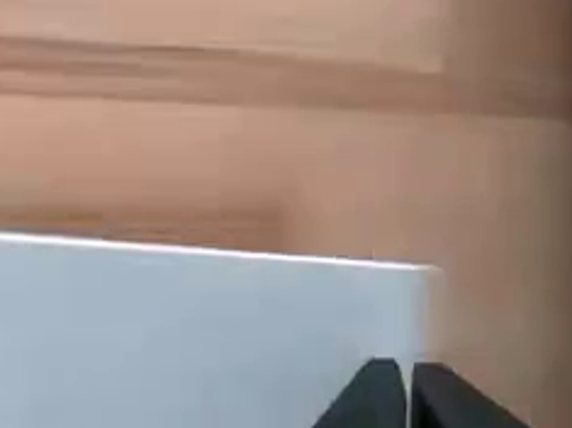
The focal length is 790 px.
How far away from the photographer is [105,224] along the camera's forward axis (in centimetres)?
13.2

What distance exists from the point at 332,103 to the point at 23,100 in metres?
0.052

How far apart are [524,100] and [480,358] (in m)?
0.052

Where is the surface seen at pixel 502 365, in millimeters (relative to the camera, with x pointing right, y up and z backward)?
(43, -30, -151)

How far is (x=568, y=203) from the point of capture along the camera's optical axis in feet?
0.518

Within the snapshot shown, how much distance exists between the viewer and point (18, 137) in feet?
0.423

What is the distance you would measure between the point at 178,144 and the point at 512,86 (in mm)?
67

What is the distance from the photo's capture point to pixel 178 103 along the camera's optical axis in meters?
0.137

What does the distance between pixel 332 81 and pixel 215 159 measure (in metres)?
0.026

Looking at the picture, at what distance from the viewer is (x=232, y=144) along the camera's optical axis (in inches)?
5.47

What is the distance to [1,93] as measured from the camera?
0.129m

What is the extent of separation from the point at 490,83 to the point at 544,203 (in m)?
0.026

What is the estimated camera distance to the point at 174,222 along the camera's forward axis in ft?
0.444

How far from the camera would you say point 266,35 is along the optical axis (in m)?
0.142

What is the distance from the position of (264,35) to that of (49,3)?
36 mm

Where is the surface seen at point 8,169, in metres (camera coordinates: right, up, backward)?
(-0.044, 0.007, -0.128)

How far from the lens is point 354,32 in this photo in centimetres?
14.7

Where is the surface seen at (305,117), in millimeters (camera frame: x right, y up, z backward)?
(4, 17, -143)
